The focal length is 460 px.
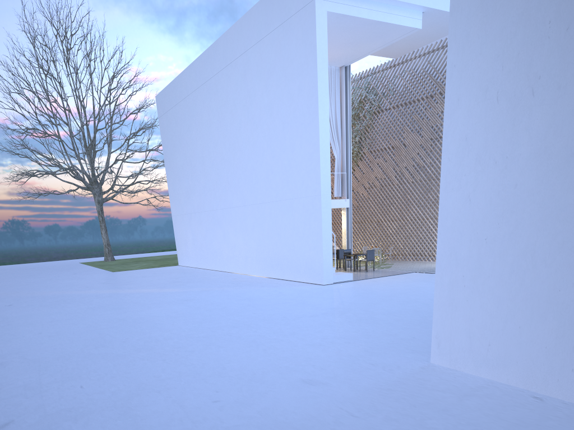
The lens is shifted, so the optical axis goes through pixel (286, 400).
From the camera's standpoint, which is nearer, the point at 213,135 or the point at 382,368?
the point at 382,368

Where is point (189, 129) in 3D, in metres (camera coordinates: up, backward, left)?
(6.42, -10.91, 2.31)

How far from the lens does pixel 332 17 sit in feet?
21.9

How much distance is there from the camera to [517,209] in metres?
2.55

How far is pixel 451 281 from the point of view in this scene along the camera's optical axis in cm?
304

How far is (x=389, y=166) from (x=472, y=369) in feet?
30.4

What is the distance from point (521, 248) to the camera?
2.58 metres

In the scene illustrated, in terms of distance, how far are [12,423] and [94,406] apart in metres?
0.46

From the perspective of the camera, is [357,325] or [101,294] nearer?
[357,325]

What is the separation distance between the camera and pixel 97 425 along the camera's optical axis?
2.64 metres

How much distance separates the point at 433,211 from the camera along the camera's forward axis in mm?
10070

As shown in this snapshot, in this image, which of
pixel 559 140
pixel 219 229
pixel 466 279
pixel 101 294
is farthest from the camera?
pixel 219 229

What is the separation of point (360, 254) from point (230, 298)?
3.57m

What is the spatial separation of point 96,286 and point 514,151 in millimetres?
8907

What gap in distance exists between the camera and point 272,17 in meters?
7.22

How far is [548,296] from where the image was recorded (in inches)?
98.9

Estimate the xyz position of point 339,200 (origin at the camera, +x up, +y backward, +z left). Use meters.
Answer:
(4.13, -9.55, -1.10)

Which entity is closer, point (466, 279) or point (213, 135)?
point (466, 279)

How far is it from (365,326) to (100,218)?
1659 cm

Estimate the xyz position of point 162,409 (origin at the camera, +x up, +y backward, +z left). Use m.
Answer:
(-0.06, -2.81, 0.76)

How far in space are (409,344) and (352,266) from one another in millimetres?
6872

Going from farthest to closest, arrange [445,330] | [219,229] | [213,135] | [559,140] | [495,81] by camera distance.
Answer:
[219,229] → [213,135] → [445,330] → [495,81] → [559,140]

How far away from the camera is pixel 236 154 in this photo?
9218 mm
